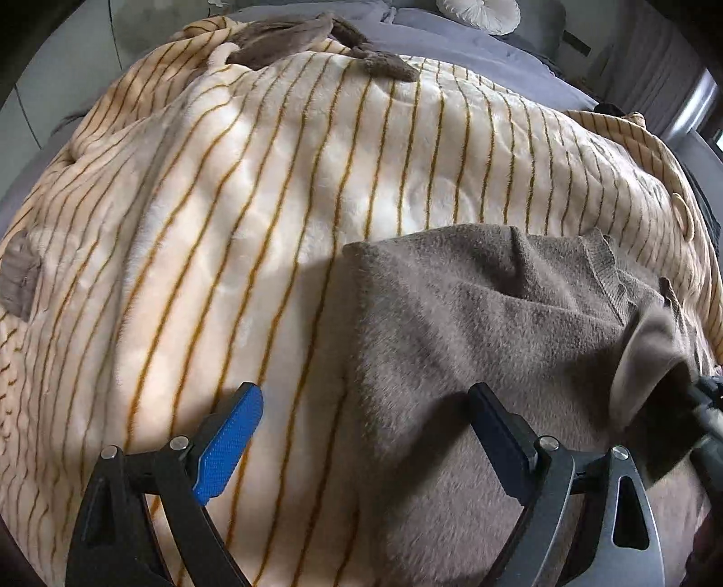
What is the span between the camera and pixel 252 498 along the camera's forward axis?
94 millimetres

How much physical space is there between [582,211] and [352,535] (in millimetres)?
267

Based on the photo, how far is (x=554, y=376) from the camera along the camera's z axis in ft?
0.394

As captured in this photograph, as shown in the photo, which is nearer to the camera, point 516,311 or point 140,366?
point 140,366

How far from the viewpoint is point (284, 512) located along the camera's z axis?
95mm

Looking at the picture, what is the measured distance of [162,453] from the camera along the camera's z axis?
0.061 metres

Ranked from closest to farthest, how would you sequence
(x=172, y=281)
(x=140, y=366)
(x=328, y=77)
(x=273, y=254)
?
1. (x=140, y=366)
2. (x=172, y=281)
3. (x=273, y=254)
4. (x=328, y=77)

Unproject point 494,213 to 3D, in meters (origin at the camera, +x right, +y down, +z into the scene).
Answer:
(0.090, -0.064, 0.169)

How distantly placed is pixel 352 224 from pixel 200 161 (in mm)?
99

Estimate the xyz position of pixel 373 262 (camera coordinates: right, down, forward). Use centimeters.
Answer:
(0.5, -2.1, 12.7)

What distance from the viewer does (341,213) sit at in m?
0.150

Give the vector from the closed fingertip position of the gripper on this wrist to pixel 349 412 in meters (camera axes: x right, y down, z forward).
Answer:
(-0.006, 0.013, -0.010)

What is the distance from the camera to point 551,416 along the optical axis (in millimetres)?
112

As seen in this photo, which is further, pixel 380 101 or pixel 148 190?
pixel 380 101

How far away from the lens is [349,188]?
15.3 centimetres

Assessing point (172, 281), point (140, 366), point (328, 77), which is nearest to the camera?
point (140, 366)

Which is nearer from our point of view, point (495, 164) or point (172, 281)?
point (172, 281)

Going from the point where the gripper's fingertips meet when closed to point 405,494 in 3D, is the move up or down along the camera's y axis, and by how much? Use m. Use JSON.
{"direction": "down", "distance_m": 0.040}

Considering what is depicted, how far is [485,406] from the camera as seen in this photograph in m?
0.096

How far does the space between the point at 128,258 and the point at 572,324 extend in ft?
0.823

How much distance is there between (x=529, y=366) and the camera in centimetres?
12.0

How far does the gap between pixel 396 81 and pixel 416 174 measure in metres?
0.084

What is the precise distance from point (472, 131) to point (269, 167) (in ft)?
0.458

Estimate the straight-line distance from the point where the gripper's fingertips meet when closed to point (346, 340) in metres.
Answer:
0.021

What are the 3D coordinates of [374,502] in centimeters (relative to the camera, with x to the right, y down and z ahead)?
(0.5, 8.0, 9.4)

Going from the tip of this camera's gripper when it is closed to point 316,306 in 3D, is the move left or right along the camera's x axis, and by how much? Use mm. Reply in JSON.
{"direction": "left", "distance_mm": 23}
